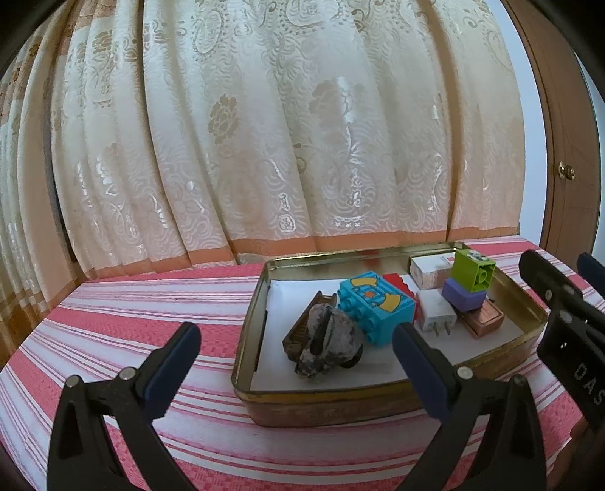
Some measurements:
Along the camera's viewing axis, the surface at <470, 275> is 18.2 cm out.
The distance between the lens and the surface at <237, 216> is 40.9 cm.
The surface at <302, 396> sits 12.2 cm from the camera.
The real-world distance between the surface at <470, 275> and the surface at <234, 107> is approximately 38.7 cm.
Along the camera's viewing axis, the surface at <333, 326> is 17.0 cm out.
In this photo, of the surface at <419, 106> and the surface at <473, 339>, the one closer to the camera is the surface at <473, 339>.
